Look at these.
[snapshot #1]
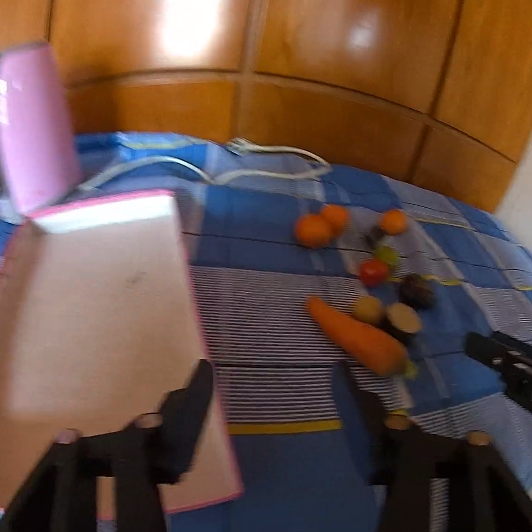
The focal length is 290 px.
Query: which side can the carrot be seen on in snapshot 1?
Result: right
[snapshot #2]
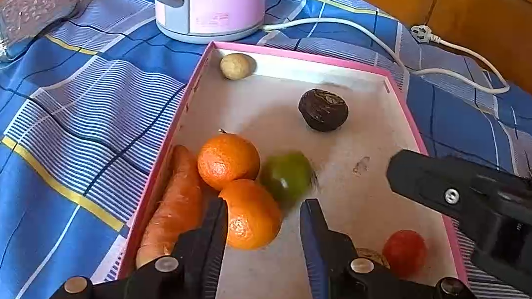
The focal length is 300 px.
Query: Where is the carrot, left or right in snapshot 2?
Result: left
